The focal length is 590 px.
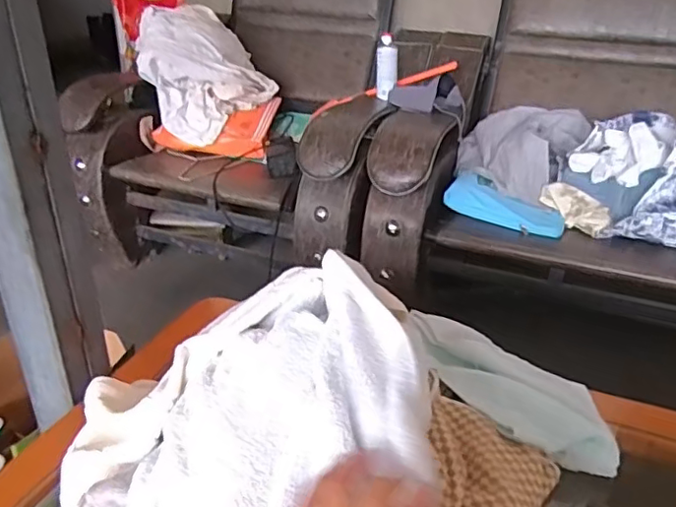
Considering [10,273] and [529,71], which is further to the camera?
[529,71]

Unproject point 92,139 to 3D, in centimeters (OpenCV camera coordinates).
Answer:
(-63.3, -29.5, 153.4)

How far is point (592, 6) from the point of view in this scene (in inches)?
61.12

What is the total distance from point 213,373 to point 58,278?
0.274 meters

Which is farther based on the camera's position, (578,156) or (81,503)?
(578,156)

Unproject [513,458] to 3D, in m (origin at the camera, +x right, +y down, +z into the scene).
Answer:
(0.177, 0.207, 0.596)

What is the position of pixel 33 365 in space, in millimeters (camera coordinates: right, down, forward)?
(-391, 144, 762)

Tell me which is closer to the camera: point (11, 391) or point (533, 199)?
point (11, 391)

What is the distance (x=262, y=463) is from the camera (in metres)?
0.489

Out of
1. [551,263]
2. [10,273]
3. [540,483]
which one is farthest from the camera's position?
[551,263]

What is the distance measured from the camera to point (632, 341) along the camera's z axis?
164.9 centimetres

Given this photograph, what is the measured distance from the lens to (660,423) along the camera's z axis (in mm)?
907

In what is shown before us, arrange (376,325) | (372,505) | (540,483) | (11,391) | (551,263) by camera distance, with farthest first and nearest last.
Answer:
(551,263), (11,391), (540,483), (376,325), (372,505)

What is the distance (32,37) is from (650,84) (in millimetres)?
1439

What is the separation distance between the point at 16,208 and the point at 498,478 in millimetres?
576

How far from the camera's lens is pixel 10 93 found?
608 mm

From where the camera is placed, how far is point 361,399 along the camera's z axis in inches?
18.96

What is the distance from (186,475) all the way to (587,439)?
430mm

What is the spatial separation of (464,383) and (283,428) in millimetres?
278

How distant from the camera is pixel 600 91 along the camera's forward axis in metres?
1.537

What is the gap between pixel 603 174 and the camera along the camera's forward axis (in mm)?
1305

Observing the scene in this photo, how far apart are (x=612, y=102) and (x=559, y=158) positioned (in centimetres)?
26.4

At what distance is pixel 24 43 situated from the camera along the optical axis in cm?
61.5
